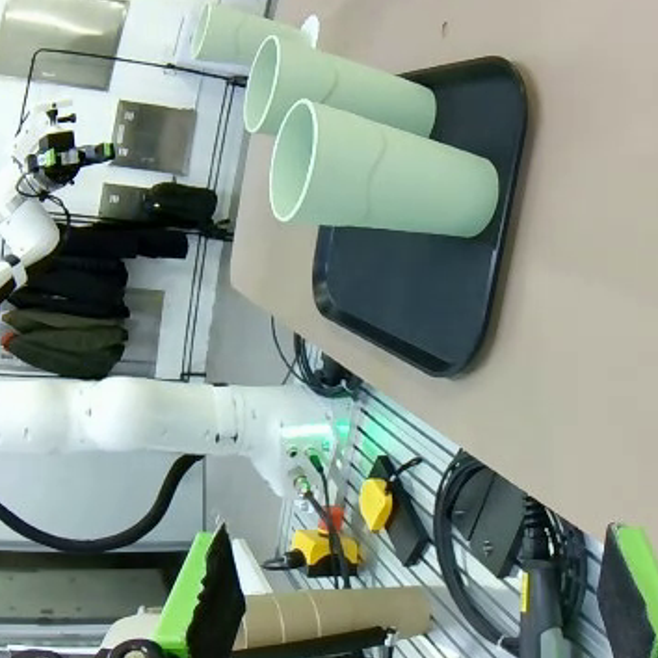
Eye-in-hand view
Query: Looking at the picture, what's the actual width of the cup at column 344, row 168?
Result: 7.2 centimeters
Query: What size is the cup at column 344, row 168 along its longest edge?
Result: 17.3 centimeters
